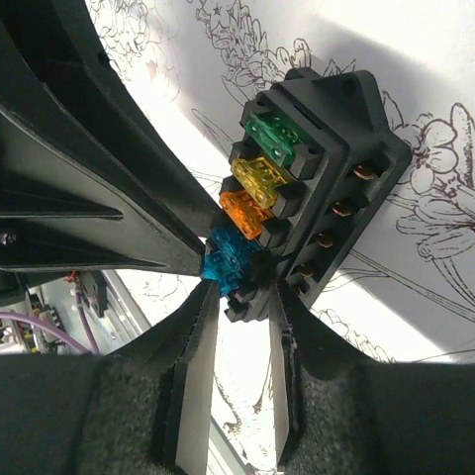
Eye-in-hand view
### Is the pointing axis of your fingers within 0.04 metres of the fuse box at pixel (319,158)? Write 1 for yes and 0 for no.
0

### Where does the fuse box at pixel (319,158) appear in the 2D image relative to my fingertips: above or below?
above

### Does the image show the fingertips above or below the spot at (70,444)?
above

